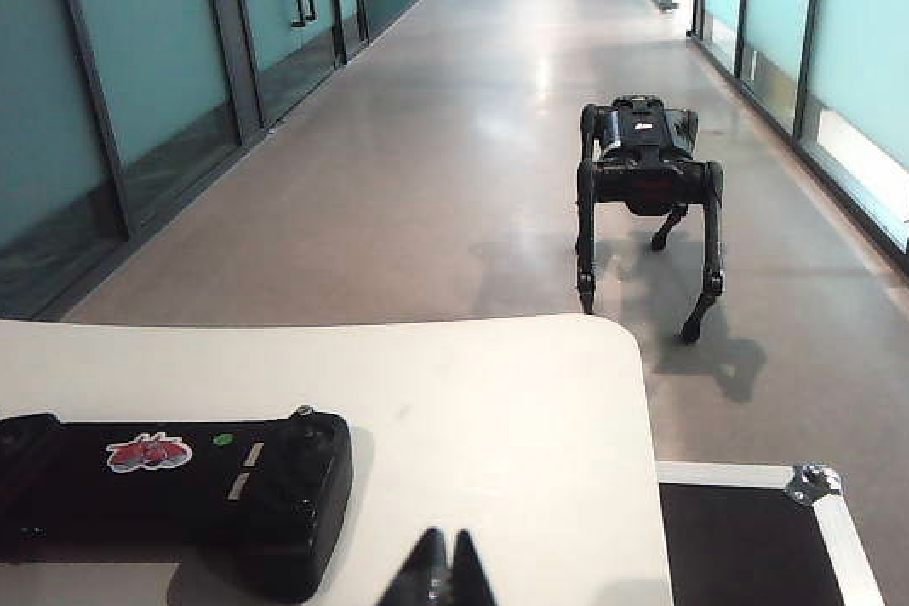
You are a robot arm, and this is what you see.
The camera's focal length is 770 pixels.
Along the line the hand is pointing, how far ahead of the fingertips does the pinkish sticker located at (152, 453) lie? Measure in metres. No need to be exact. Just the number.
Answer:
0.24
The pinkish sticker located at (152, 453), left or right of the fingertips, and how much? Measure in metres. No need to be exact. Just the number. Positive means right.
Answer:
-0.20
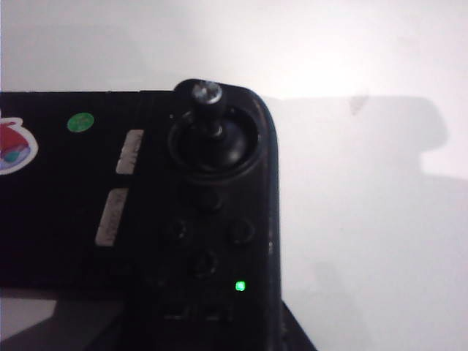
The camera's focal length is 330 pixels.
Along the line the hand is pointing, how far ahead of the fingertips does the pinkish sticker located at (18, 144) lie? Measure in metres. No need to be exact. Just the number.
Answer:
0.05
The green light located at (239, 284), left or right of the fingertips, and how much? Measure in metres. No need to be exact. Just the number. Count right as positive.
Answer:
+0.01
